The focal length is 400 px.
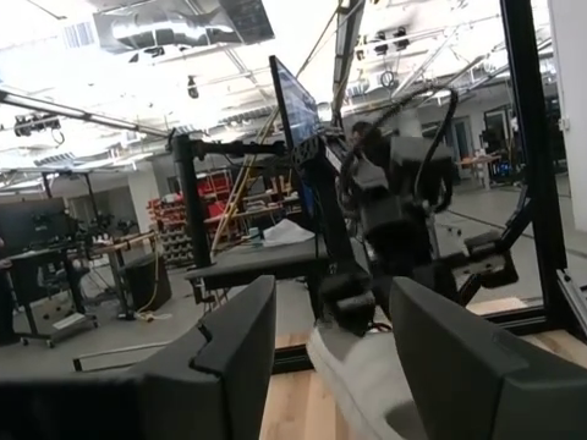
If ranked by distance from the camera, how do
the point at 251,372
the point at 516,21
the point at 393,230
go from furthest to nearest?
the point at 516,21, the point at 393,230, the point at 251,372

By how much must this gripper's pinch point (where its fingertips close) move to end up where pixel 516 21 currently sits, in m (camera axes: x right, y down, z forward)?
(0.344, -0.336, 0.513)

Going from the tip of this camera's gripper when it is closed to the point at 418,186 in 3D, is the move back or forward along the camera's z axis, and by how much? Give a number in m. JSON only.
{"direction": "forward", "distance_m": 0.299}

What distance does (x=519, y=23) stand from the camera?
62.2 cm

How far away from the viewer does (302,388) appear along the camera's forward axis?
672mm

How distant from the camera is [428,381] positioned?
82 mm

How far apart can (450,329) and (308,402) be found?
618mm

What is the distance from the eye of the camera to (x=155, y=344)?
3.283 metres

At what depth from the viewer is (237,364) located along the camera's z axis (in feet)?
0.211

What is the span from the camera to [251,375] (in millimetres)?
73

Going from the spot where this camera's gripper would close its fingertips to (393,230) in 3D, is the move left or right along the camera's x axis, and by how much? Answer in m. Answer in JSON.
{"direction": "right", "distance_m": 0.086}

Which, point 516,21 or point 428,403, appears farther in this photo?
point 516,21

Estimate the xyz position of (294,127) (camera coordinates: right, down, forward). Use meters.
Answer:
(0.002, -0.241, 1.037)

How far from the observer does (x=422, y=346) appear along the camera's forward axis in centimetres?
8.4

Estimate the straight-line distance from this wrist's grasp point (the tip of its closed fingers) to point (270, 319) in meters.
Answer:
0.026

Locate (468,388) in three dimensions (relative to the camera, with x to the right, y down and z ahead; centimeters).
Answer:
(3.0, 2.9, 6.6)

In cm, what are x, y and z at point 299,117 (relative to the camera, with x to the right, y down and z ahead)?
(1.5, -28.1, 109.5)

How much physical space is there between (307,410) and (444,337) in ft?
1.964

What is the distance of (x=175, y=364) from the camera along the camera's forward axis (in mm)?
60

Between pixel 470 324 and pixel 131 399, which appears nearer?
pixel 131 399

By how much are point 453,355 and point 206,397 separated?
45 mm

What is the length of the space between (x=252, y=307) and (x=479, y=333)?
0.146 ft

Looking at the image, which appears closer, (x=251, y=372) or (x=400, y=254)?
(x=251, y=372)

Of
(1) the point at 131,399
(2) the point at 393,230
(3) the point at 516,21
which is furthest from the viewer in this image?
(3) the point at 516,21

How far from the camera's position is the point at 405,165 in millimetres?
420

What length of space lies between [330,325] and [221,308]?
13.19 inches

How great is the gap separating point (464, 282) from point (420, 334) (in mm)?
344
